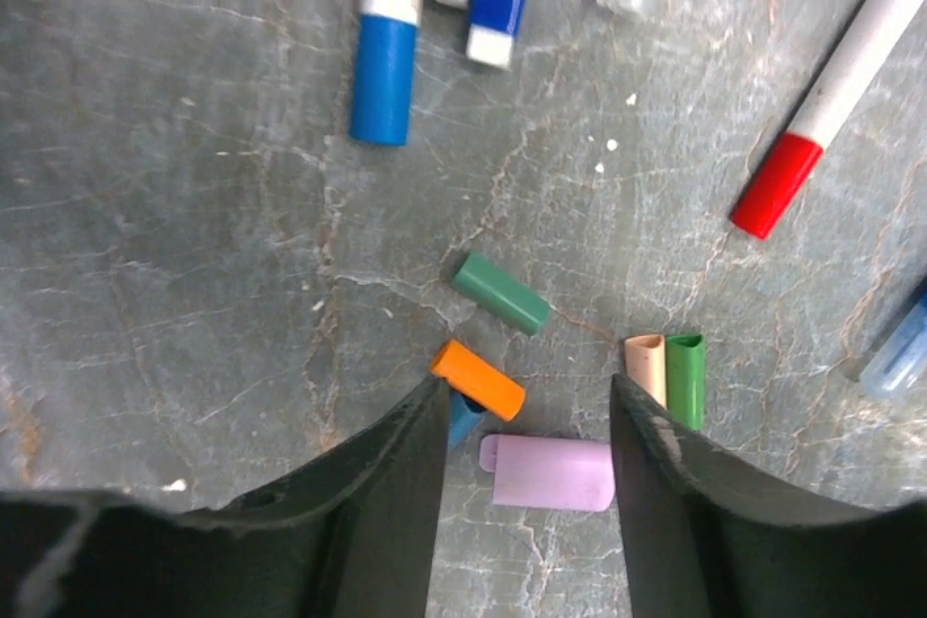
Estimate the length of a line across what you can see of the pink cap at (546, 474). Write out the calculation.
Actual size ≈ 2.3 cm
Opposite edges: (544, 507), (550, 437)
Apparent size = √((550 - 544)² + (507 - 437)²) = 70 px
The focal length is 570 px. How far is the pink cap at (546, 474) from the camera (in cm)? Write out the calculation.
Depth = focal length · actual size / apparent size = 570 · 2.3 / 70 = 18.7 cm
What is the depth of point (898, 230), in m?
0.178
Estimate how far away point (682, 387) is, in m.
0.181
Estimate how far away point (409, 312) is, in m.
0.179
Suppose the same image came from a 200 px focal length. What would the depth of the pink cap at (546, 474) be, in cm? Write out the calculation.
Depth = focal length · actual size / apparent size = 200 · 2.3 / 70 = 6.6 cm
